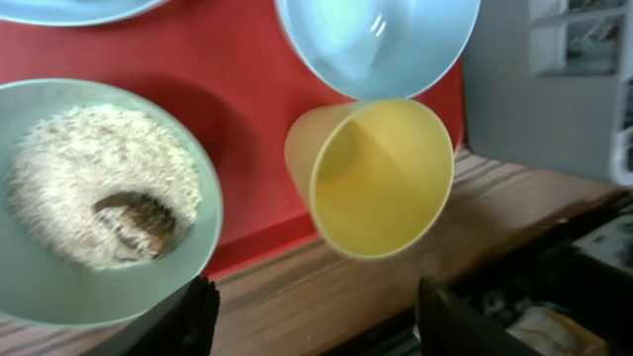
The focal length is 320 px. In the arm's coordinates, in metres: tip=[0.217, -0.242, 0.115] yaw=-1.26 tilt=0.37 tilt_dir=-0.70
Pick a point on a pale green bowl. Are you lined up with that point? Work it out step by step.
Pale green bowl: pixel (30, 288)
Spot straight below the gripper: (256, 180)
Gap right in the image: about -0.122 m
Gap up in the image: about -0.043 m
Image right, in the arm's axes = (cos(yaw), sin(yaw)) = (cos(-1.26), sin(-1.26)) = (0.306, -0.952)
Image up, in the arm's axes = (-sin(yaw), cos(yaw)) = (0.952, 0.306)
Move = gap right * image right + gap up * image up = -0.122 * (0.306, -0.952) + (-0.043) * (0.952, 0.306) = (-0.078, 0.103) m
Target = tip + move = (0.217, -0.242) + (-0.078, 0.103) = (0.139, -0.139) m
Length of the move = sqrt((-0.078)^2 + 0.103^2) = 0.129 m
Lined up (within 0.02 m)? 0.129 >= 0.02, so no
